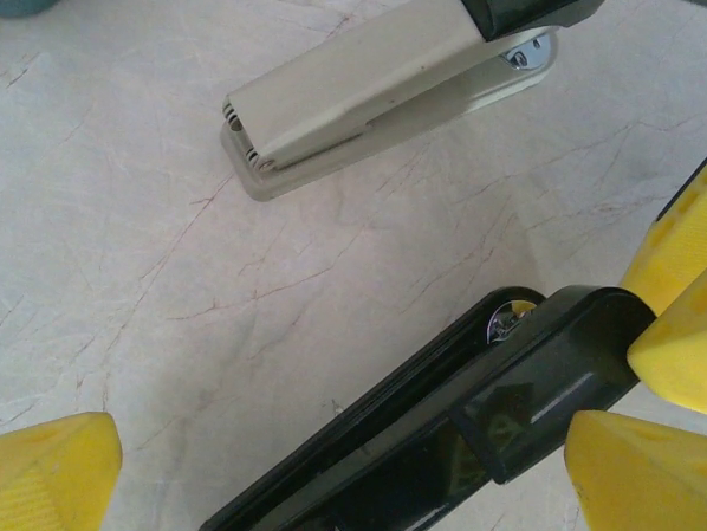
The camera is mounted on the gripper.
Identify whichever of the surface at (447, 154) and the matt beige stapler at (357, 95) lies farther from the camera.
the surface at (447, 154)
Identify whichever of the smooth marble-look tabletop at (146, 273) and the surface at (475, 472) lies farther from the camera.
the smooth marble-look tabletop at (146, 273)
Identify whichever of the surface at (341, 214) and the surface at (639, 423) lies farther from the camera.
the surface at (341, 214)
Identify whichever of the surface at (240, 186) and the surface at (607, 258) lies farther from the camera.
the surface at (607, 258)
